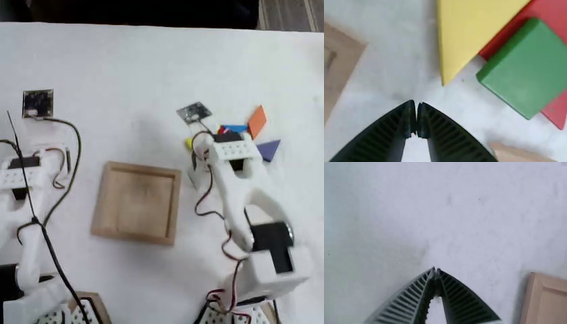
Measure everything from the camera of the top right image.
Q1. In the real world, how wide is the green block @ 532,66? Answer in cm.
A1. 4.2

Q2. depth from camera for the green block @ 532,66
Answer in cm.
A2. 12.2

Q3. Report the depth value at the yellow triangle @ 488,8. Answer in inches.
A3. 4.8

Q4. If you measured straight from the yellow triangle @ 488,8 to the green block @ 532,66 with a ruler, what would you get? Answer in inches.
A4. 1.5

